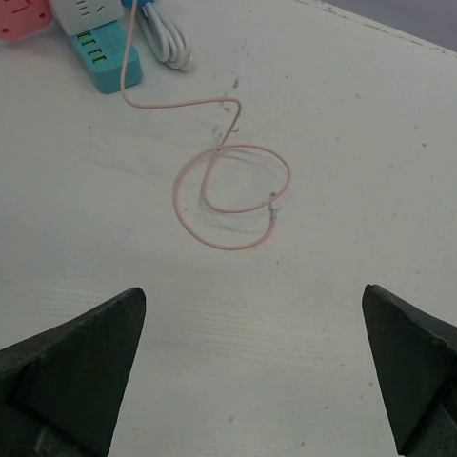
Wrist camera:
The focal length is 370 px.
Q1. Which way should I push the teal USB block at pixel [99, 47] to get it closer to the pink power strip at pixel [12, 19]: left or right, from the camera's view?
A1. left

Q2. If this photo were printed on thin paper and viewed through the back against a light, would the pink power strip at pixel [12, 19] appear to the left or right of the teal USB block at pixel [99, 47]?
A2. right

